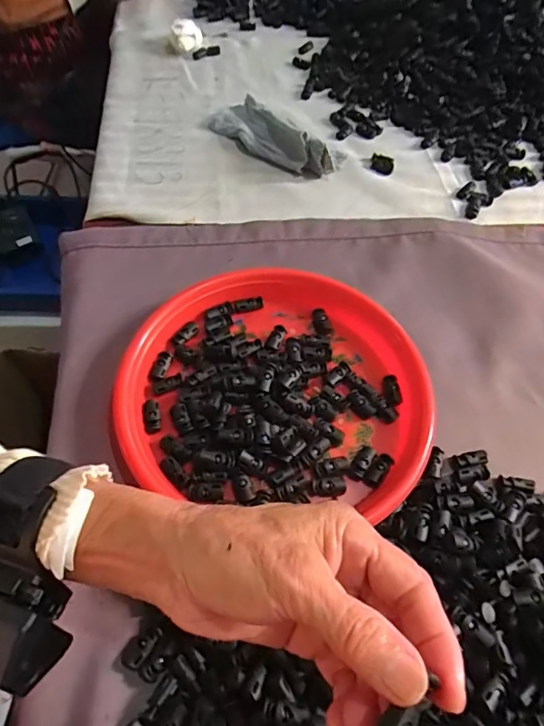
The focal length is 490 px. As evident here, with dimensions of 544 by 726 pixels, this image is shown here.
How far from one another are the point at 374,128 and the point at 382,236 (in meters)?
0.22

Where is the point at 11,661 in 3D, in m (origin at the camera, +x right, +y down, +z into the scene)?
(-0.111, 0.128, 0.209)

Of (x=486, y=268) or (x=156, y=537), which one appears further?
(x=486, y=268)

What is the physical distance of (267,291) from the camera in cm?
47.5

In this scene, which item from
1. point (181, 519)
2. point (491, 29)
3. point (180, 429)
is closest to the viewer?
point (181, 519)

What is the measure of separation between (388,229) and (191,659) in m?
0.44

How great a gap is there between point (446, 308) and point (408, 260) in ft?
0.23

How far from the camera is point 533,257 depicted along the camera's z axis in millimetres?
537

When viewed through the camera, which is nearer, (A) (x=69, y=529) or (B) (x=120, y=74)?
(A) (x=69, y=529)

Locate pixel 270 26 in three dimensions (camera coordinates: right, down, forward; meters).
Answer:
(-0.002, -0.573, 0.831)

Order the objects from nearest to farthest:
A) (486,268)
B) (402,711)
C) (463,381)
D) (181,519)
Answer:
(402,711)
(181,519)
(463,381)
(486,268)

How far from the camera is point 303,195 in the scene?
57.7cm

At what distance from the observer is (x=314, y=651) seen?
21.9cm

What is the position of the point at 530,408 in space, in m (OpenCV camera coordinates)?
(0.229, 0.040, 0.433)

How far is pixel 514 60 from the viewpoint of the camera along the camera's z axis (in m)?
0.67

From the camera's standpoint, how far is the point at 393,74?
68.7 centimetres

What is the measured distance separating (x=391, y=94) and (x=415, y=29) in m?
0.12

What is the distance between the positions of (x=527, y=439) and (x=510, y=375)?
0.201 ft

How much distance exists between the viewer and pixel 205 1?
846 mm

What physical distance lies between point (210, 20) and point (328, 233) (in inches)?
22.03

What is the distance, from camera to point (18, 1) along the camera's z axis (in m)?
0.77

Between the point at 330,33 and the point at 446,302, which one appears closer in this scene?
the point at 446,302

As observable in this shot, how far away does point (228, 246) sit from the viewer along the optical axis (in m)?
0.53
